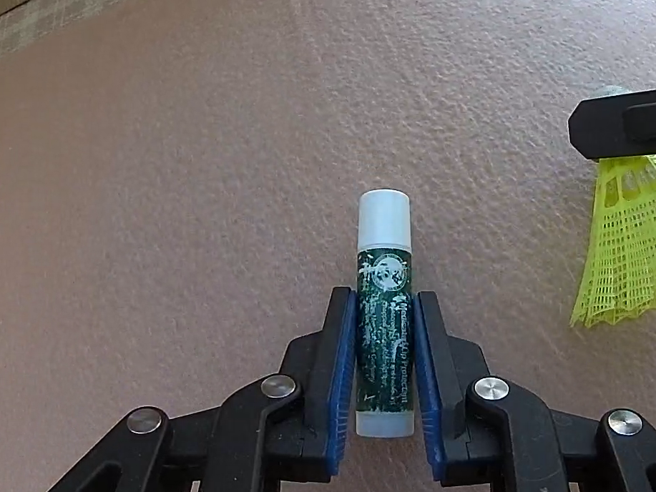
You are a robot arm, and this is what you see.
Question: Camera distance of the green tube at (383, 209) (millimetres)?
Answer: 127 millimetres

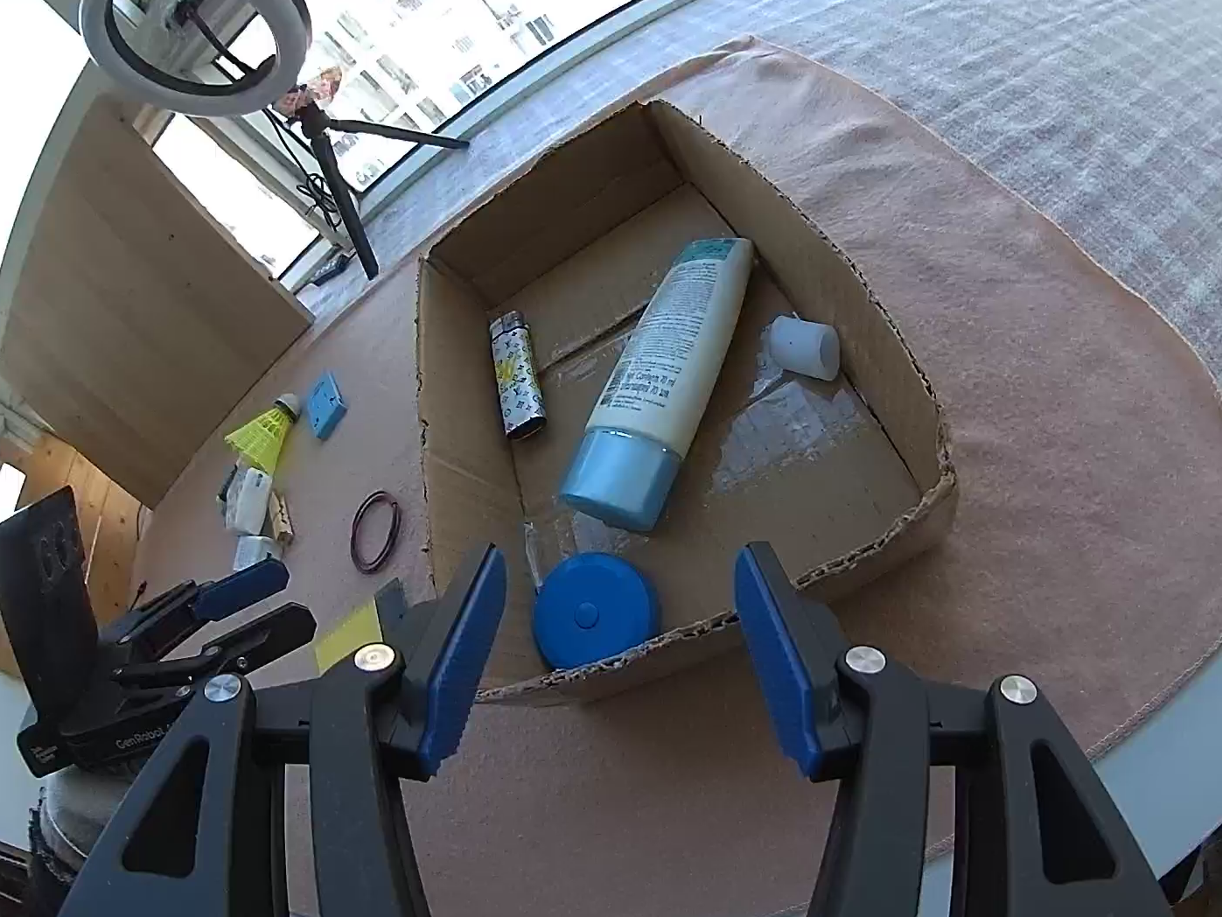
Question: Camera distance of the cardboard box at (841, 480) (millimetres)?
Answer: 182 millimetres

